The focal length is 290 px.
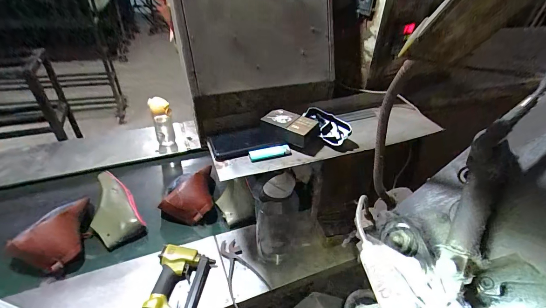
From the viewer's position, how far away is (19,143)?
1130mm

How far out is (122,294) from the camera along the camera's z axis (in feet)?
2.458

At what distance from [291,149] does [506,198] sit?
0.363m

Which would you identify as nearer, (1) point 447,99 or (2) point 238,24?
(2) point 238,24

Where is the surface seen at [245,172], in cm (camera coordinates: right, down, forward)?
(-4.7, 3.3, 51.2)

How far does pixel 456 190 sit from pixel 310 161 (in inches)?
10.37

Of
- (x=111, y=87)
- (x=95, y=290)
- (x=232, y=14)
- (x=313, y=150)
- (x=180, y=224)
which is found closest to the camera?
(x=232, y=14)

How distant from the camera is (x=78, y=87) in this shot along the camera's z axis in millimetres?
2437

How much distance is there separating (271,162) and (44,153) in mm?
1022

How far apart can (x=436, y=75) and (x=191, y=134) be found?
40.53 inches

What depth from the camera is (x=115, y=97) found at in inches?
101.17

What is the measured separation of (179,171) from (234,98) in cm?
67.0

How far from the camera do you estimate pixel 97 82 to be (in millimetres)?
2516

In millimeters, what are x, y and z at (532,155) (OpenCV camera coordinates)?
(282, 2, 299)

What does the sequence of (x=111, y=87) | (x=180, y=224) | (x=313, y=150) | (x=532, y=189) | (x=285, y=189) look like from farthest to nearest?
(x=111, y=87)
(x=180, y=224)
(x=285, y=189)
(x=313, y=150)
(x=532, y=189)

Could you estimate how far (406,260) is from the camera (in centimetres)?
29.0

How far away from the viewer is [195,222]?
0.927 meters

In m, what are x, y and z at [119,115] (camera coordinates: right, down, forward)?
(-1.275, -0.320, 2.512)

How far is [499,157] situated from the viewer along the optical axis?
12.14 inches

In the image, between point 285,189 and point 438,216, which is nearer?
point 438,216

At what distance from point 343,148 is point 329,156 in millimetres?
38

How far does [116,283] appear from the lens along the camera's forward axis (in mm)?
759

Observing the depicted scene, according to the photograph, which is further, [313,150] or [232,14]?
[313,150]
